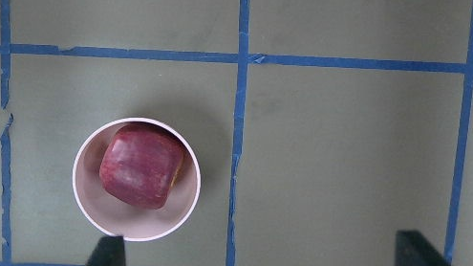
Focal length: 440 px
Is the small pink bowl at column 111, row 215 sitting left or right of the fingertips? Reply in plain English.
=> I'd say left.
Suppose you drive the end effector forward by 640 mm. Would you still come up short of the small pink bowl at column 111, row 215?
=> no
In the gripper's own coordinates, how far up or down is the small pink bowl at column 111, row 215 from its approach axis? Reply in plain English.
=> The gripper should go 99 mm down.
